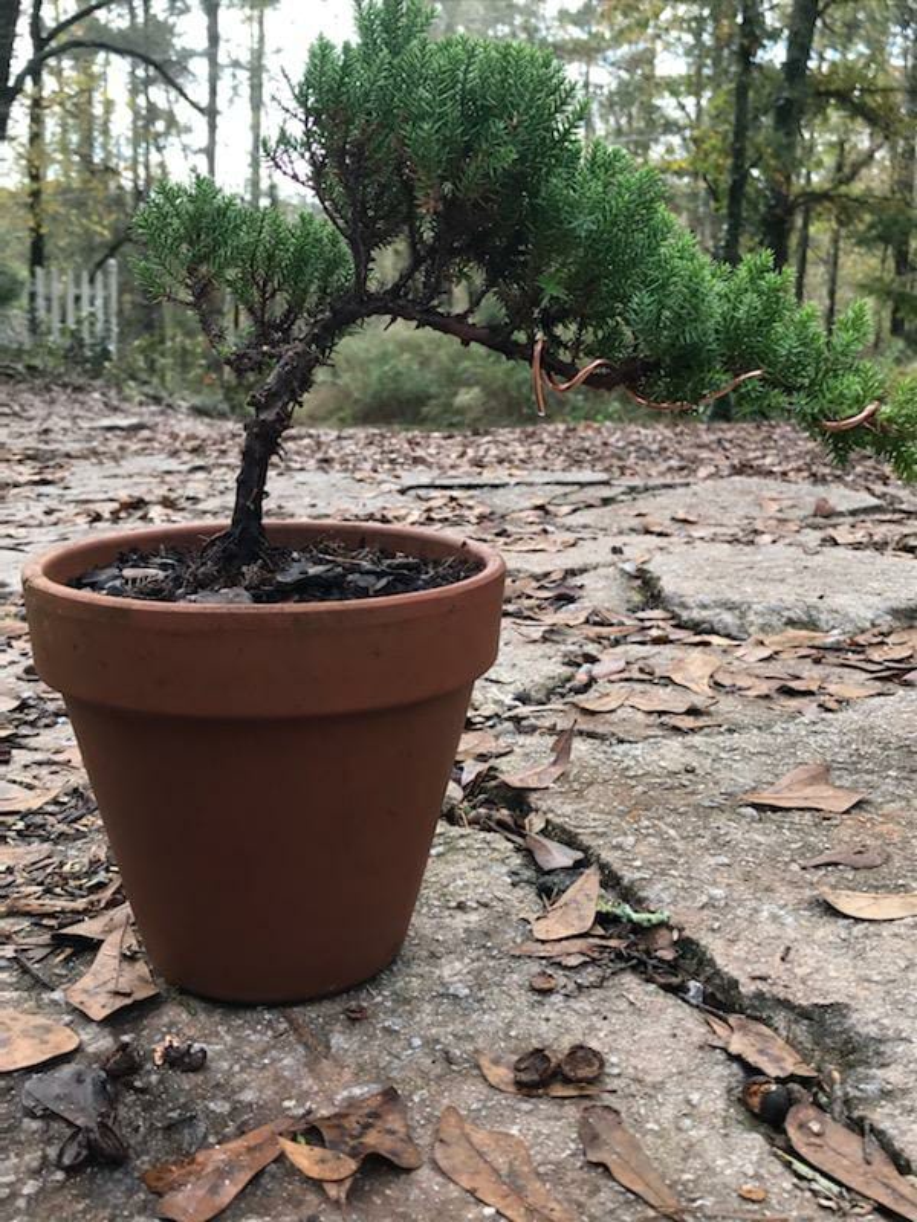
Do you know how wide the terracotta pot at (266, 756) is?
I'd estimate 0.151 m.
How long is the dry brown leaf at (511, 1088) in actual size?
0.039 m or so.
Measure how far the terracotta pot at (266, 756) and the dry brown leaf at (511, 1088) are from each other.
Roughly 0.125 m.
